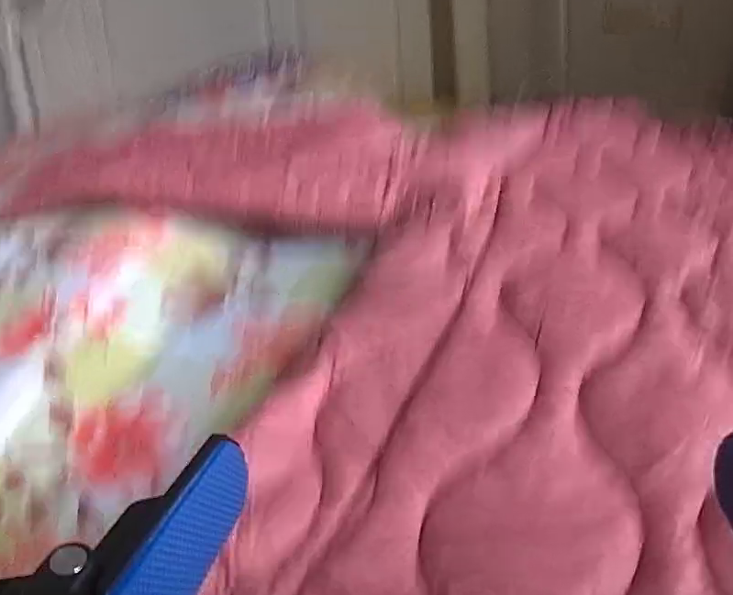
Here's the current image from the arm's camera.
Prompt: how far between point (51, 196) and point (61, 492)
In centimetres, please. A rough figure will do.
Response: 29

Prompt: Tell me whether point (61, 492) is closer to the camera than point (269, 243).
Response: yes

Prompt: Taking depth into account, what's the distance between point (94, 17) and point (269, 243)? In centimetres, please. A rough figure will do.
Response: 141

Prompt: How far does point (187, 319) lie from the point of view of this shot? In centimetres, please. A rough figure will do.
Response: 37

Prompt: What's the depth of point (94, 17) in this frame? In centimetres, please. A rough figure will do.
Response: 138

